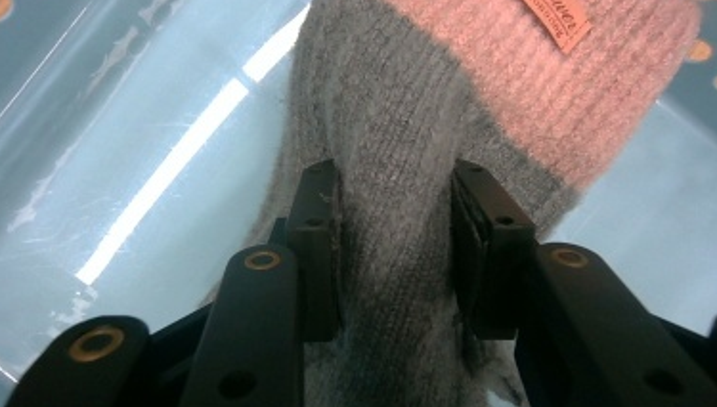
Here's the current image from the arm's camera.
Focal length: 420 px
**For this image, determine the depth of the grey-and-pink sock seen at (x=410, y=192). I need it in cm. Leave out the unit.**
9.6

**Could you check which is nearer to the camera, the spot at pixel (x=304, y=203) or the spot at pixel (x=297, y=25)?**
spot at pixel (x=304, y=203)

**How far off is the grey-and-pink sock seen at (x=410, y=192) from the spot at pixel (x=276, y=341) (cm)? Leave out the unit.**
5.0

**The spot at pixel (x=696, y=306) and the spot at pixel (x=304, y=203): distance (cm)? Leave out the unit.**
13.7

